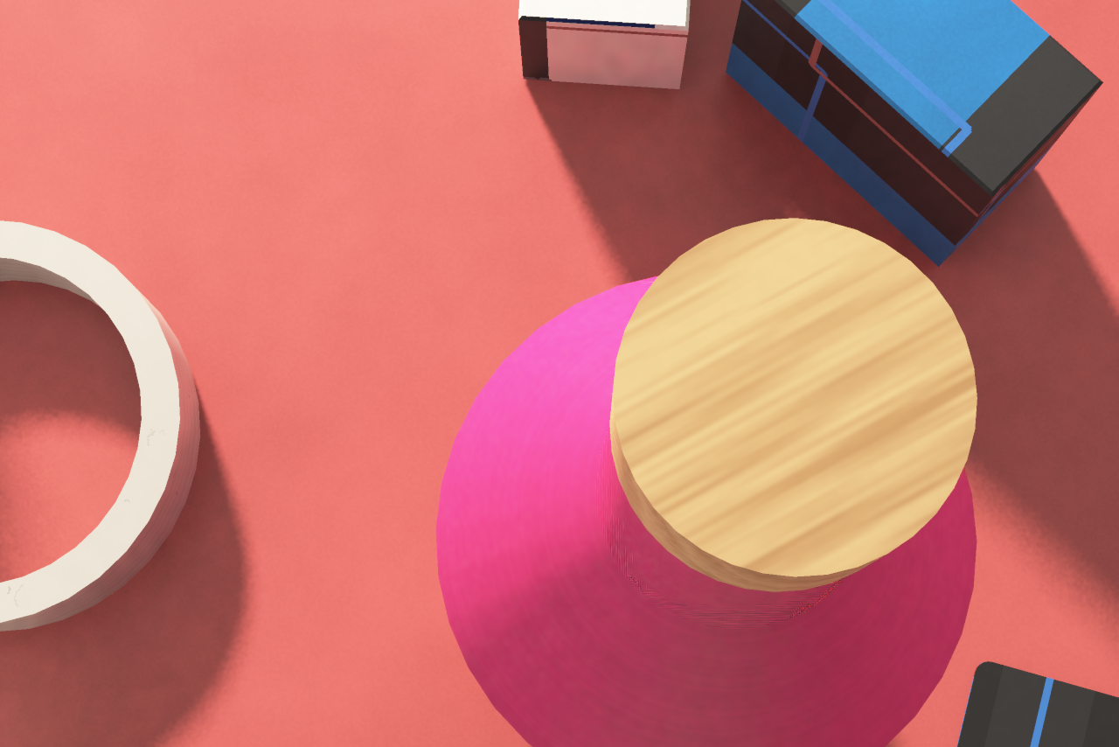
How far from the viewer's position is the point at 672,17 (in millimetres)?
439

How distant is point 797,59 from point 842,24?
0.067 ft

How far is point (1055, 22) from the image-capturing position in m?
0.482

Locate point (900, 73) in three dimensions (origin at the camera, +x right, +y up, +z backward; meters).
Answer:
(0.072, 0.064, -0.414)

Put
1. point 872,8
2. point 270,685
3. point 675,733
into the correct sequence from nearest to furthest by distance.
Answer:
point 675,733 → point 872,8 → point 270,685

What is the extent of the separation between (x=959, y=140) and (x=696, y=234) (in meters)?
0.082

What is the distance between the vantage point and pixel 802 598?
0.638 feet

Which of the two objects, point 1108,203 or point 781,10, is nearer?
point 781,10

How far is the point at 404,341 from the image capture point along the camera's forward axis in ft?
1.538

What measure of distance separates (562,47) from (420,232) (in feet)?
0.188

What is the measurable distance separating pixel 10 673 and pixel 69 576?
0.121ft

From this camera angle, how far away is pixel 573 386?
245 millimetres

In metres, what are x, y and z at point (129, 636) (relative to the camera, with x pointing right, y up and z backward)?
(-0.101, -0.062, -0.457)

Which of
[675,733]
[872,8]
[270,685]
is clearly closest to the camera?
[675,733]

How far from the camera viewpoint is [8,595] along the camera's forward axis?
1.426ft

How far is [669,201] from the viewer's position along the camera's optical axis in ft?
1.557

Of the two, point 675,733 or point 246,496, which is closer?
point 675,733

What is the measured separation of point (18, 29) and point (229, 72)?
54mm

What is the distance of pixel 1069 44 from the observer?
0.481 meters

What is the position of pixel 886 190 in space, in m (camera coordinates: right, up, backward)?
(0.077, 0.043, -0.456)

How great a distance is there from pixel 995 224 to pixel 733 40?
3.10 inches

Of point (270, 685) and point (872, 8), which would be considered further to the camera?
point (270, 685)

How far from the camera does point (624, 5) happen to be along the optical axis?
1.442 feet
